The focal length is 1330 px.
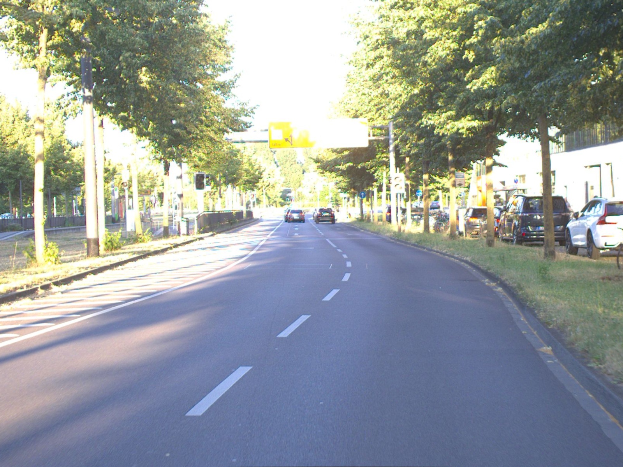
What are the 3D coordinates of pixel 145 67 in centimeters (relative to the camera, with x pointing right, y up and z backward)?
(-483, 480, -3877)

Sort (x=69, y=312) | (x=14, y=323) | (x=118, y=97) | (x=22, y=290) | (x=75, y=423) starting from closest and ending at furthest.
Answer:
(x=75, y=423) → (x=14, y=323) → (x=69, y=312) → (x=22, y=290) → (x=118, y=97)

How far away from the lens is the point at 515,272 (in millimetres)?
25354

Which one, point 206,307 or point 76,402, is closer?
point 76,402

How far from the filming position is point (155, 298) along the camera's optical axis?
67.9ft

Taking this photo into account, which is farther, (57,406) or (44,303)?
(44,303)

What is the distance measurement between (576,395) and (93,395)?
12.5ft

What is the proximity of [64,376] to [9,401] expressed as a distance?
154 cm

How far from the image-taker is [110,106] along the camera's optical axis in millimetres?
40687

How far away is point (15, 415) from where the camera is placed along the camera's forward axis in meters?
9.54

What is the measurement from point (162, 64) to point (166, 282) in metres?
18.3

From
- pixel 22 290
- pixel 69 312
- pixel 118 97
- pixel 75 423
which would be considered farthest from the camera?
pixel 118 97

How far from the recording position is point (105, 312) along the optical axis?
18.3 metres

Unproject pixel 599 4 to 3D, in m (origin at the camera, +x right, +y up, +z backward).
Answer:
(4.82, 3.82, -22.25)

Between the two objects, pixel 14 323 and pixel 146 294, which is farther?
pixel 146 294

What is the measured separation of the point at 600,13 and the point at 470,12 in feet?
28.4

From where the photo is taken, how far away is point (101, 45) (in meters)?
36.3

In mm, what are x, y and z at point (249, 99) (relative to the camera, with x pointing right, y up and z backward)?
(-2856, 6122, -61514)

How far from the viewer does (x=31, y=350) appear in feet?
44.6

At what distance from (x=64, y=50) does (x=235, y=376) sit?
2263 centimetres

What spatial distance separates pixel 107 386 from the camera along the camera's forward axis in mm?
10910

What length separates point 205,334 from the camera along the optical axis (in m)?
15.2

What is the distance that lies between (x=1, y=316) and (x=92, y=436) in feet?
30.7
